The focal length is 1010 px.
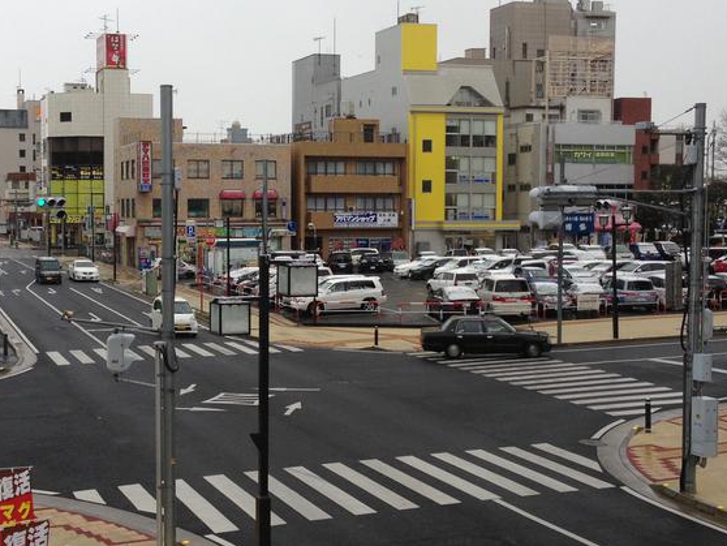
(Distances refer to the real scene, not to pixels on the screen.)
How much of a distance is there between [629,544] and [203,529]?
7799 mm

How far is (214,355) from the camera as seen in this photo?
41.6 metres

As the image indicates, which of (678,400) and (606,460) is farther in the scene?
(678,400)

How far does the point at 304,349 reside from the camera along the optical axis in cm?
4344

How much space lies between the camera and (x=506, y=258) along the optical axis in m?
71.9

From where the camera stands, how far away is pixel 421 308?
5742cm

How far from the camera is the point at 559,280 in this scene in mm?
46533

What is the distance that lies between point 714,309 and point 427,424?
32733 millimetres

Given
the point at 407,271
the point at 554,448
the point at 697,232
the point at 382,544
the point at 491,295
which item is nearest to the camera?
the point at 382,544

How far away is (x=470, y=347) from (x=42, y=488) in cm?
2319

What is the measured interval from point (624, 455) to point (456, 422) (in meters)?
5.15

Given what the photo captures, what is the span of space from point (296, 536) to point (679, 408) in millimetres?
17419

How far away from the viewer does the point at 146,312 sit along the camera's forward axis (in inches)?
2283

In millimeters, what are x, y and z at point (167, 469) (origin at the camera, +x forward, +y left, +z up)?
(16744, 3306, -3321)

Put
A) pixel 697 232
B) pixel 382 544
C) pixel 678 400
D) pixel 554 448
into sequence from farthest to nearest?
1. pixel 678 400
2. pixel 554 448
3. pixel 697 232
4. pixel 382 544

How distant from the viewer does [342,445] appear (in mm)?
25948

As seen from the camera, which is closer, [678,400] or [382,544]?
[382,544]

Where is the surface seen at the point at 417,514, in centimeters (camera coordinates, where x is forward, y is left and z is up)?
(1997, -106, -477)

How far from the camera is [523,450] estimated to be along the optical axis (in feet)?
84.7

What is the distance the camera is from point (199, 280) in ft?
202

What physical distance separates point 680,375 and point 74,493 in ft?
78.0

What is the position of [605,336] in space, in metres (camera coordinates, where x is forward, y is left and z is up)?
(47.00, -10.99, -2.94)
